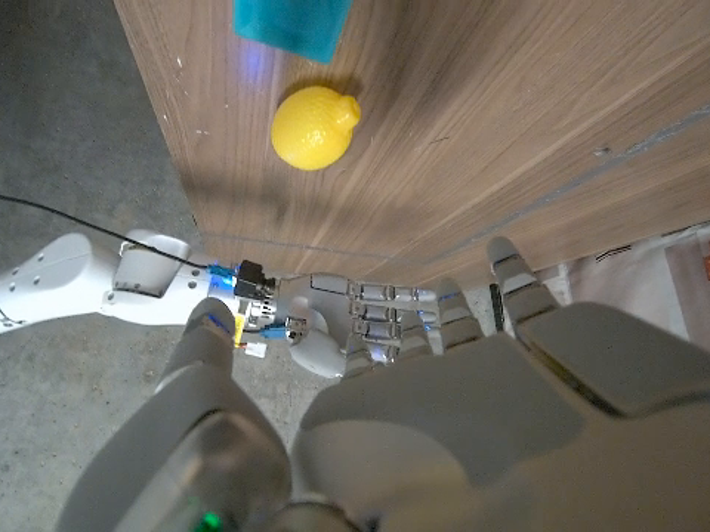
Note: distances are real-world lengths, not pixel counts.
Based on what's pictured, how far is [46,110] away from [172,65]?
892 millimetres

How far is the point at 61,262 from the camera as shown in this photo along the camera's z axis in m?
0.35

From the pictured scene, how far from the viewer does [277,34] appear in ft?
0.57

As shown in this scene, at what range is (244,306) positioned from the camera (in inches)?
14.04

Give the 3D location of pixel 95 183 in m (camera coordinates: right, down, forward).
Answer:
(-0.688, -0.199, 0.833)

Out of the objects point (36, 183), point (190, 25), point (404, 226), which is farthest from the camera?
point (36, 183)

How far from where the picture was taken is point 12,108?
2.606 feet

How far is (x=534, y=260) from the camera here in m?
0.70

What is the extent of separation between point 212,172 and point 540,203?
440 millimetres

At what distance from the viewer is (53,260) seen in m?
0.35

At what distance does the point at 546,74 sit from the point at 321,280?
0.909 feet

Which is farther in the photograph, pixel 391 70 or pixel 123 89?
pixel 123 89

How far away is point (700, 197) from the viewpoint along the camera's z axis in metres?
0.44

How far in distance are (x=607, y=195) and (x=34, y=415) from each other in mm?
1137

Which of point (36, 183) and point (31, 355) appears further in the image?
point (36, 183)

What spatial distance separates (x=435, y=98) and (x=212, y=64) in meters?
0.19

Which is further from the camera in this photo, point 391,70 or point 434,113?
point 434,113

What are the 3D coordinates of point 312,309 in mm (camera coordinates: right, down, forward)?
(-51, 48, 388)

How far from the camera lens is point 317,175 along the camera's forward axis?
1.355 ft

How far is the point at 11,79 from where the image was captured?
80.3cm

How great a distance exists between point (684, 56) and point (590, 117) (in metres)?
0.07

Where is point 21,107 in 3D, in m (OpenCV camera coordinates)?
(-0.857, -0.375, 0.801)

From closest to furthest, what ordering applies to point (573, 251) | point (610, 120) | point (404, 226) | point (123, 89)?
1. point (610, 120)
2. point (404, 226)
3. point (573, 251)
4. point (123, 89)
